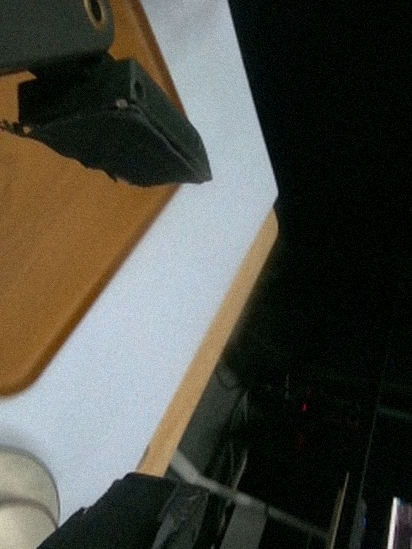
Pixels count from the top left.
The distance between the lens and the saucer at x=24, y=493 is 307 mm.
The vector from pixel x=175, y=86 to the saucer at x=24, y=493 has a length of 466 mm.
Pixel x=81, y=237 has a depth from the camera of 365 mm.
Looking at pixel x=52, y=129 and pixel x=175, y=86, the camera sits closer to pixel x=52, y=129.
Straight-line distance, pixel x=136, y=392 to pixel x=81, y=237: 203 mm.
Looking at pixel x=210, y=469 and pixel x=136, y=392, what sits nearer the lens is pixel x=136, y=392.
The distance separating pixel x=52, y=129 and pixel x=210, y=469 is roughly 2040 mm.
